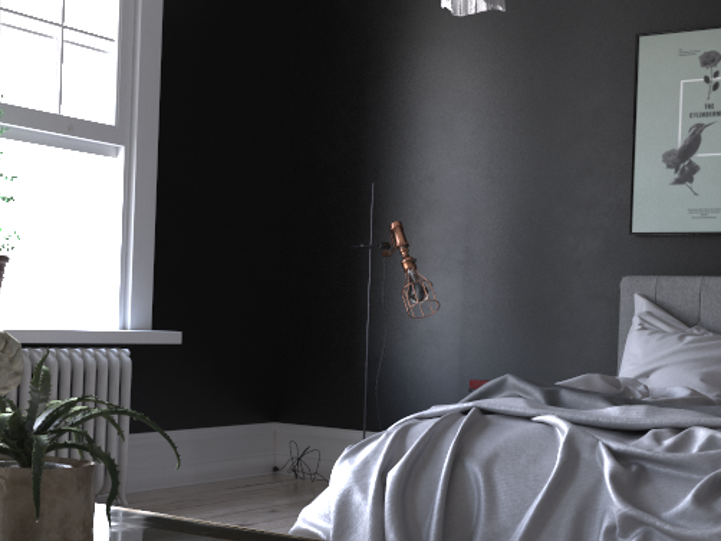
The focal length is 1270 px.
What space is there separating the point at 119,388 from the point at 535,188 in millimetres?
2591

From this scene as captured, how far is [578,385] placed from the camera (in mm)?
5403

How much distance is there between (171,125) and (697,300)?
3.04 m

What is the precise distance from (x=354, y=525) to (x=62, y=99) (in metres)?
3.09

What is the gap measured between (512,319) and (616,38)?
1.65 meters

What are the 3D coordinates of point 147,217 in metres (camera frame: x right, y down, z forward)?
(-1.17, -0.29, 6.92)

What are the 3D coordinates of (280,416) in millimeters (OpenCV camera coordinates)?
(-515, 945, 8171)

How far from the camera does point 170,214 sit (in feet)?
23.9

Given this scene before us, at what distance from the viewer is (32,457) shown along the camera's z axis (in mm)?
1942

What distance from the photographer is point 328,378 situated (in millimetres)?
7992

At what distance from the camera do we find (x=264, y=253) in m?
8.09

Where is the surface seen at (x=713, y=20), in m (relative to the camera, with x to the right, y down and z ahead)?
(1.83, -1.30, 6.85)

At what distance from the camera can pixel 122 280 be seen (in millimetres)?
6802

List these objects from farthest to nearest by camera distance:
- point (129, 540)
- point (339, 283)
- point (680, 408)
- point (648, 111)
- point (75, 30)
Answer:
1. point (339, 283)
2. point (648, 111)
3. point (75, 30)
4. point (680, 408)
5. point (129, 540)

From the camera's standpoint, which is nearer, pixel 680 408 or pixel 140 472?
pixel 680 408

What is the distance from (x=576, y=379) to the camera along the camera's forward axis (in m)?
5.43

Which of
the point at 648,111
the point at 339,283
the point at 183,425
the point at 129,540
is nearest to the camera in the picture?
the point at 129,540

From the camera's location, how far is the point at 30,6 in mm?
6265

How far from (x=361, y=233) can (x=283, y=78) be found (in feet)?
3.84

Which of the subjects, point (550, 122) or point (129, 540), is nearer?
point (129, 540)

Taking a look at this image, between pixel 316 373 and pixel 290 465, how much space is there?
0.61 meters

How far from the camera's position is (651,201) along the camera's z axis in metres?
6.91

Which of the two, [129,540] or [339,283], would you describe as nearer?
[129,540]
